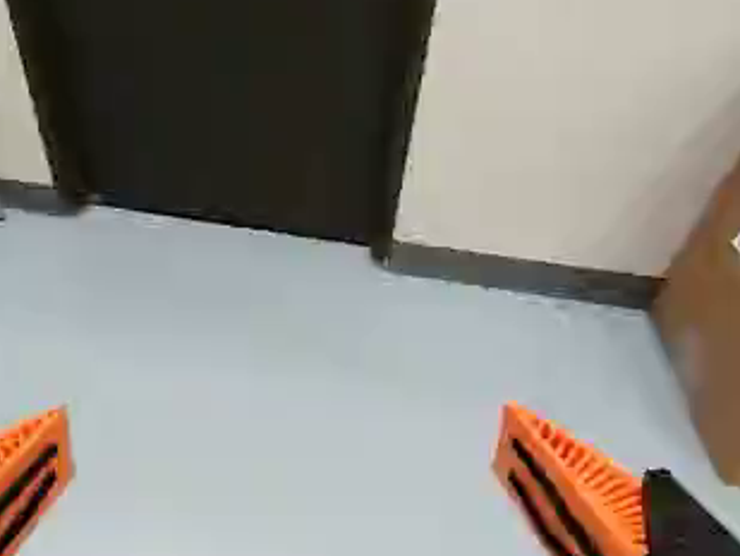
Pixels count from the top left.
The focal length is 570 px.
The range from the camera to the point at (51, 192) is 1.50 m.
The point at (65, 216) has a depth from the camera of 1.54 m.
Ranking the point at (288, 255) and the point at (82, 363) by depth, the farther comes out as the point at (288, 255).
